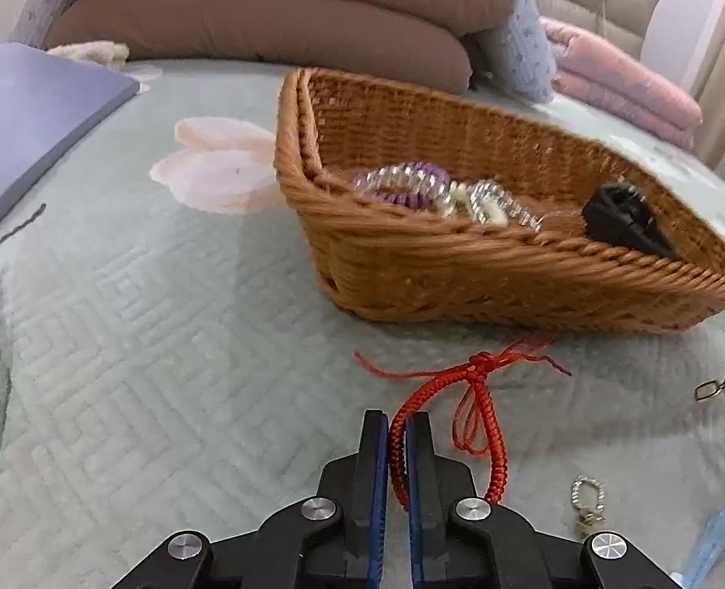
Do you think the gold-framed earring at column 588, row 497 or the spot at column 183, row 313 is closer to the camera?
the gold-framed earring at column 588, row 497

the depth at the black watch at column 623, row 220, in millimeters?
It's roughly 209 millimeters from the lens.

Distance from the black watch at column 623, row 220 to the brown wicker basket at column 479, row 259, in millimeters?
About 144 millimeters.

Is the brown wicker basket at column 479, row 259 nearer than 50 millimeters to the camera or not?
No.

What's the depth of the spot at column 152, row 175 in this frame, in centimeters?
Its depth is about 24.0 centimeters.

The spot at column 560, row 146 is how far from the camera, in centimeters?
Roughly 30.1 centimeters from the viewpoint.

